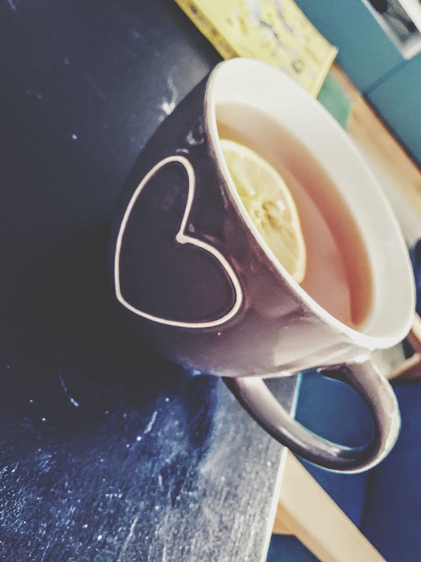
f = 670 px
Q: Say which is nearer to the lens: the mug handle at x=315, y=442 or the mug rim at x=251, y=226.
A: the mug rim
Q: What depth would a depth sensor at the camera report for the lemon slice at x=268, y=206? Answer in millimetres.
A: 242 mm
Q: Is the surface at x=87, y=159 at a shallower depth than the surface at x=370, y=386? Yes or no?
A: no
